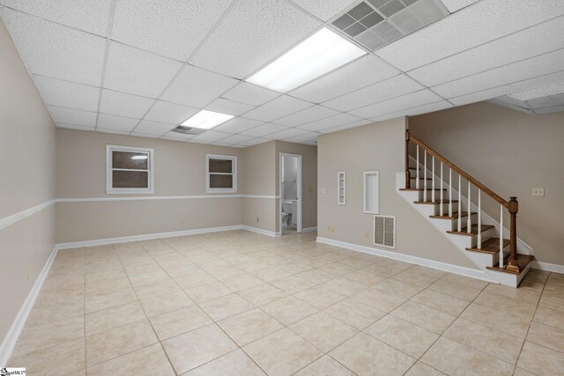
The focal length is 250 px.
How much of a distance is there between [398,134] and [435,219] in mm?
1587

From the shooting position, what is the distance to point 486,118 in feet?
14.9

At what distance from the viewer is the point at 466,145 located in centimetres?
477

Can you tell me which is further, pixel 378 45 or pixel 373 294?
pixel 373 294

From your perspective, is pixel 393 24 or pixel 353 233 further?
pixel 353 233

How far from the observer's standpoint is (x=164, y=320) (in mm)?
2490

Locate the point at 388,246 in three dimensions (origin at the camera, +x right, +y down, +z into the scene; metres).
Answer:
(1.97, 1.10, 4.64)

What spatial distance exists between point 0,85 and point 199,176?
17.2 ft

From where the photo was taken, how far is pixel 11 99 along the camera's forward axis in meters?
2.15

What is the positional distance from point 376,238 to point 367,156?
1.62m

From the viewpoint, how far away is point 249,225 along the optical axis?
25.0 ft

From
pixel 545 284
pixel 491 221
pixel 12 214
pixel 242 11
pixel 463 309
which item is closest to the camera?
pixel 242 11

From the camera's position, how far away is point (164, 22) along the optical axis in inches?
75.5

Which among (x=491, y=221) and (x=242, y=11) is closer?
(x=242, y=11)

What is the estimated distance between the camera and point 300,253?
16.4 feet

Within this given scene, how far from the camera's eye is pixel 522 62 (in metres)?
2.45

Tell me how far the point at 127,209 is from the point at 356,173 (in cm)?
536

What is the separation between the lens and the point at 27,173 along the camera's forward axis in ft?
8.95

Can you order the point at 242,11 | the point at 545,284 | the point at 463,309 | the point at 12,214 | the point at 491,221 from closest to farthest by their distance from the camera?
the point at 242,11, the point at 12,214, the point at 463,309, the point at 545,284, the point at 491,221

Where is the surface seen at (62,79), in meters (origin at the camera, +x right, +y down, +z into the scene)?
(-2.57, -1.27, 2.93)

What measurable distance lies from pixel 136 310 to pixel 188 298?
1.76ft

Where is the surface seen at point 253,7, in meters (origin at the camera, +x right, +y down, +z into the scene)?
(-0.20, -1.27, 1.76)

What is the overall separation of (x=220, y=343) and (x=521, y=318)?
2.96m
